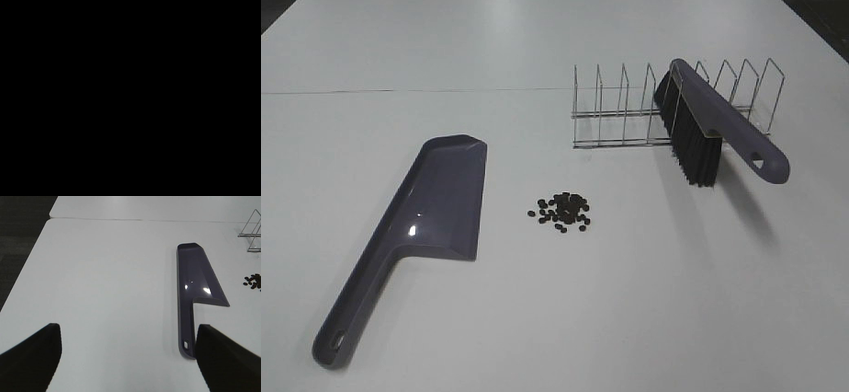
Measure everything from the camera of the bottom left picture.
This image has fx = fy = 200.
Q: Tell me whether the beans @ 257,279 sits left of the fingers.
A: No.
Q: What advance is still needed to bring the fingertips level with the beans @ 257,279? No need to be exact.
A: 33cm.
